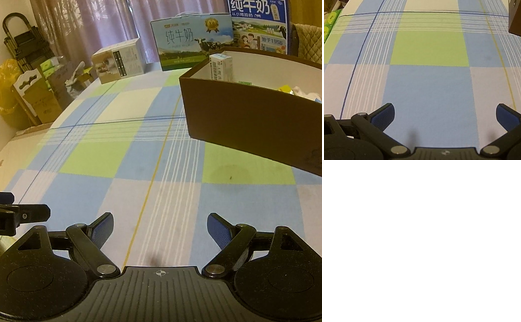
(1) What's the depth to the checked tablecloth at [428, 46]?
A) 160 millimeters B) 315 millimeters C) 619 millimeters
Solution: B
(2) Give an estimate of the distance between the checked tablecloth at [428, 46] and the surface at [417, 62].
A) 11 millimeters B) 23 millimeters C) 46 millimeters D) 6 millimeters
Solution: C
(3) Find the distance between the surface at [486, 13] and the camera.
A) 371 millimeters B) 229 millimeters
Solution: A
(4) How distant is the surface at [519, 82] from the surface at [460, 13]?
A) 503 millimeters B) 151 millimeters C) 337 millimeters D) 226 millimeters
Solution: D
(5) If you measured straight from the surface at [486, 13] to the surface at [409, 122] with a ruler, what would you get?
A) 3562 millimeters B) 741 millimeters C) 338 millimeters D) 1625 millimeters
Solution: C
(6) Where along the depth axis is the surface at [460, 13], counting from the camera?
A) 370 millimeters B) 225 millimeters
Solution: A
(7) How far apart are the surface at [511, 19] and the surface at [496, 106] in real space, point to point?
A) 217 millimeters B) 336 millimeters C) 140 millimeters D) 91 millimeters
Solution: A
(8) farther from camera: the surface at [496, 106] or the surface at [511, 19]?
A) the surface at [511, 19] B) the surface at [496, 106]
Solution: A
